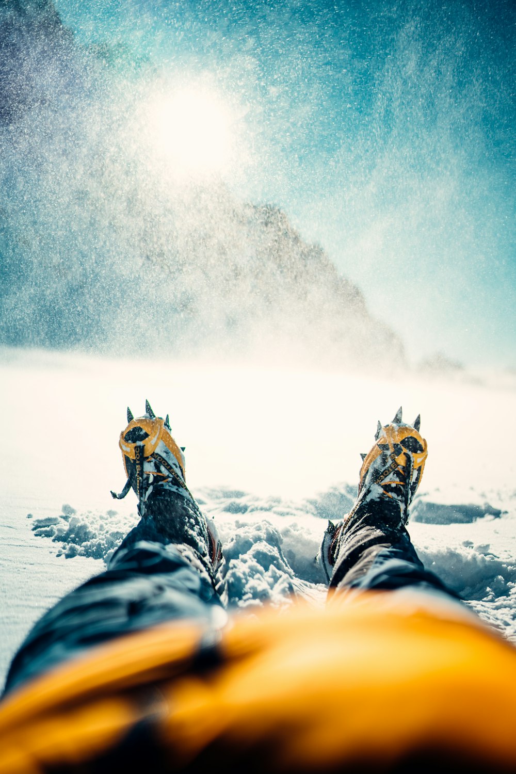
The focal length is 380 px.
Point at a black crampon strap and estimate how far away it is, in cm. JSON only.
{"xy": [140, 478], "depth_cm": 66.2}
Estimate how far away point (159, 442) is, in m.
0.693
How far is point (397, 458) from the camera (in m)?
0.702
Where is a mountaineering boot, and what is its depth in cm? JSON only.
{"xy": [165, 486], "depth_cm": 63.5}
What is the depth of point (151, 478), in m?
0.655
